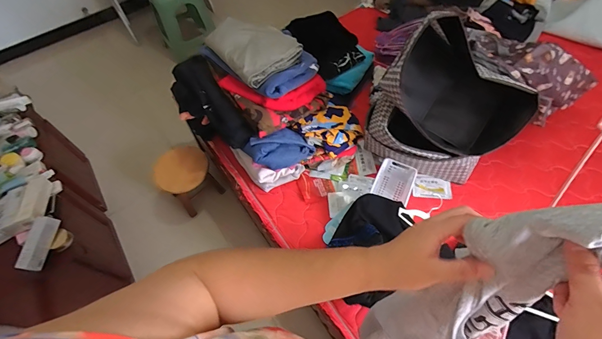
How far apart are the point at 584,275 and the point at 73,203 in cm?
149.9

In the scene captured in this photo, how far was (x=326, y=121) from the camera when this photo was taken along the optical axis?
46.60 inches

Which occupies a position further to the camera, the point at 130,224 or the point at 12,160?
the point at 130,224

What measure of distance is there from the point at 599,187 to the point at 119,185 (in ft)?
7.077

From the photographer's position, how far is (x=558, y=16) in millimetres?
1514

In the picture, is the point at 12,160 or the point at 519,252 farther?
the point at 12,160

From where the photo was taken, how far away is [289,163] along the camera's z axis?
1169 mm

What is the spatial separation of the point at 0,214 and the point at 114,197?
1.995 ft

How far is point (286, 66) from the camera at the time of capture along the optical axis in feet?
3.688

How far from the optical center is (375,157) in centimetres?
127.7

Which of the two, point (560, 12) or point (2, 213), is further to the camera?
point (560, 12)

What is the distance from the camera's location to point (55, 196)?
1.156 meters

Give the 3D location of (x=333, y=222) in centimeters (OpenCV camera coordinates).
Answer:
(11.3, 18.5, 113.7)

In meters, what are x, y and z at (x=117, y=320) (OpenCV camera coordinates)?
(-0.159, 0.130, 0.279)

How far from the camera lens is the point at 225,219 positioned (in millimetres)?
1679

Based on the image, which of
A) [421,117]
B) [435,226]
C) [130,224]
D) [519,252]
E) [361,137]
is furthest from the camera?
[130,224]

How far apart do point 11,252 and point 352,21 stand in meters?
1.653

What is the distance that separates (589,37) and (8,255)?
247.5 centimetres

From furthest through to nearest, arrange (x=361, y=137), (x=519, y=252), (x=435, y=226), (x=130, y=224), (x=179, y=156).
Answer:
1. (x=130, y=224)
2. (x=179, y=156)
3. (x=361, y=137)
4. (x=435, y=226)
5. (x=519, y=252)

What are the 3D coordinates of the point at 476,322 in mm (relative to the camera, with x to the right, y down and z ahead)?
(215, 187, 396)

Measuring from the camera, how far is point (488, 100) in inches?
42.35

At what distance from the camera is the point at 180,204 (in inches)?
65.58

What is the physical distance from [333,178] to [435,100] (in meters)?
0.453
